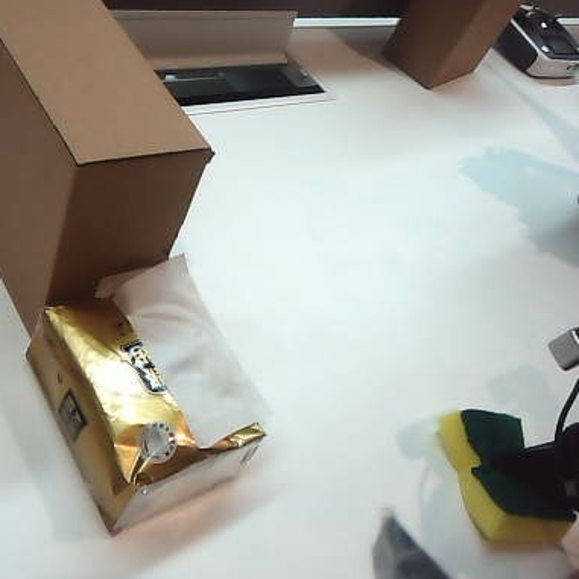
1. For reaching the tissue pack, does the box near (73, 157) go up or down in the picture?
Down.
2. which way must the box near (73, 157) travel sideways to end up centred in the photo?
Right.
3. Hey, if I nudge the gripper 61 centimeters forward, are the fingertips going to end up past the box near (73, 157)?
Yes.
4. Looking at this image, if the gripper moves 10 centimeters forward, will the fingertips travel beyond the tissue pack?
No.
